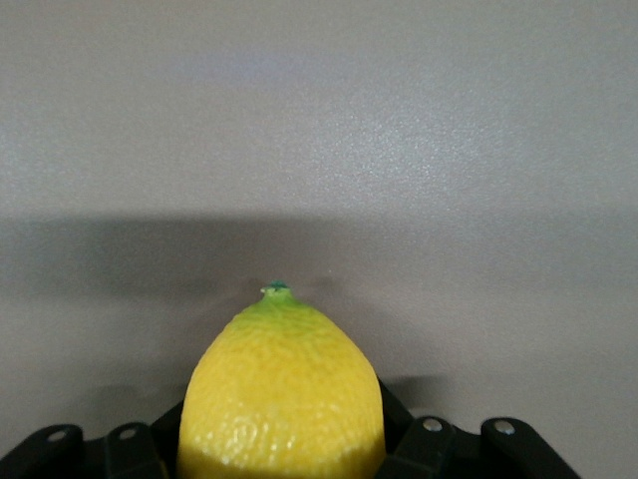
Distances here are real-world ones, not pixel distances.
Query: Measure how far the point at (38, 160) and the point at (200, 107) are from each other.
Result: ~59 millimetres
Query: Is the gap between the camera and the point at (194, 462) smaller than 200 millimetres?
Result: yes
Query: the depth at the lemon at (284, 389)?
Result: ~87 millimetres
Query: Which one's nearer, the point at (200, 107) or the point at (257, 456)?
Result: the point at (257, 456)
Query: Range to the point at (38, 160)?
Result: ~131 millimetres
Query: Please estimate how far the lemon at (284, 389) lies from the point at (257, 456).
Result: ~14 millimetres
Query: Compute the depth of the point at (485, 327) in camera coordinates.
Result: ~143 millimetres
